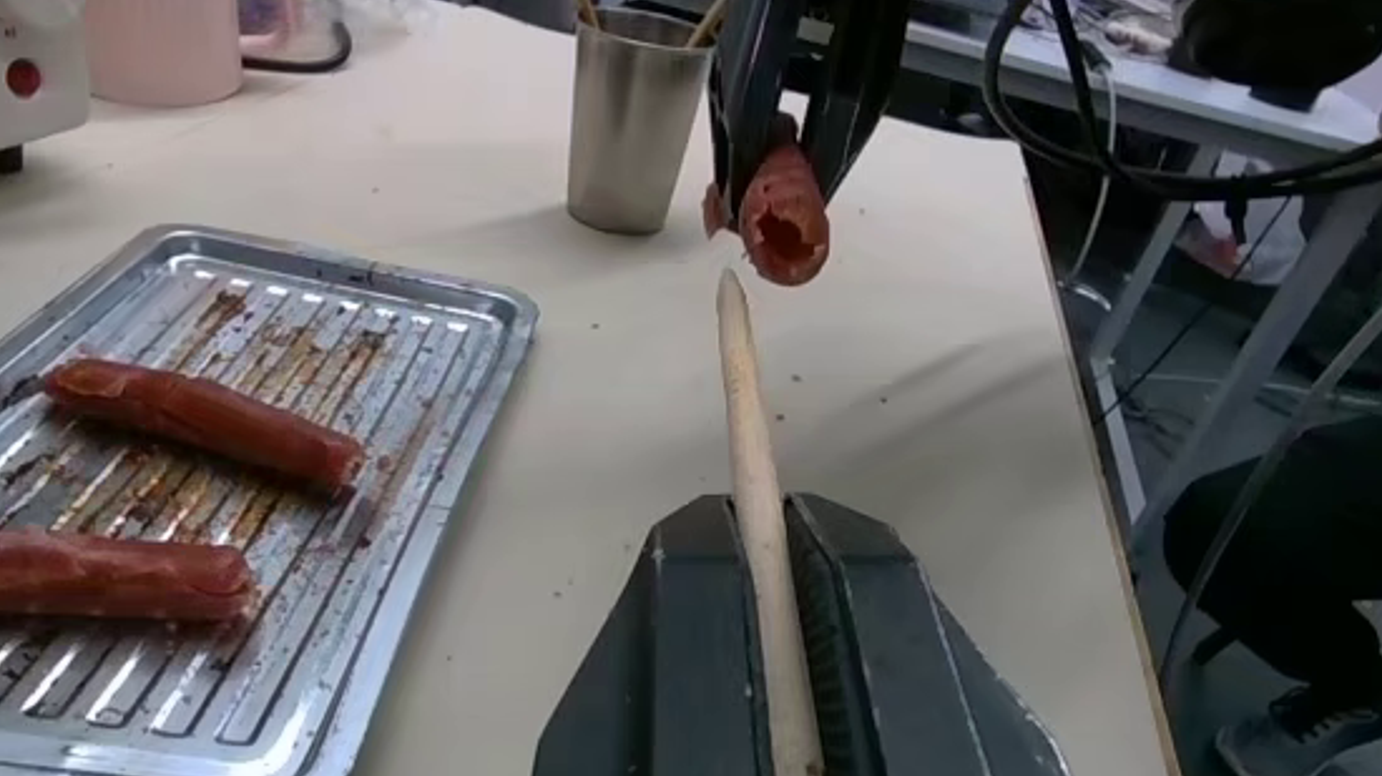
1. distance from camera to the sausage near column 199, row 413?
[A] 270 mm
[B] 165 mm
A
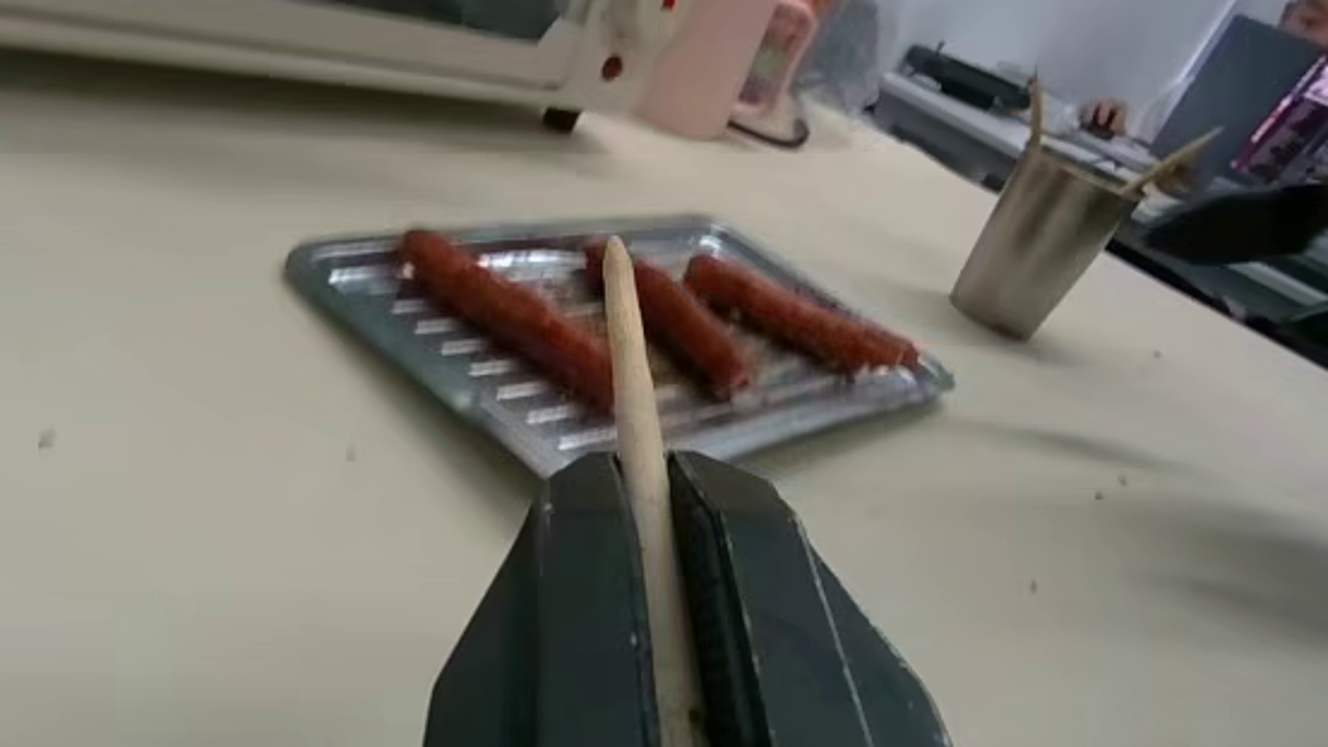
2. distance from camera to the cup near column 1060, row 212?
[A] 464 mm
[B] 261 mm
A
